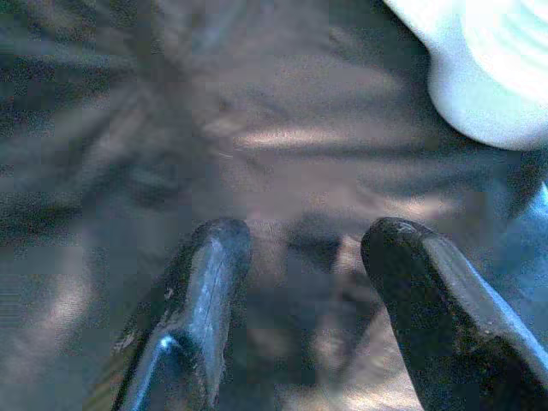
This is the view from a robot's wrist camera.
The image puts the point at (130, 366) at a depth of 2.1 inches.
Of the point at (117, 115) and the point at (517, 17), the one nearer the lens is the point at (517, 17).
The point at (280, 271) lies at a distance from the point at (257, 16) of about 4.7 inches.
Relative to the camera, the point at (257, 16) is deeper than the point at (312, 396) by 2.1 inches.
The point at (253, 184) sits 5.7 inches from the camera.
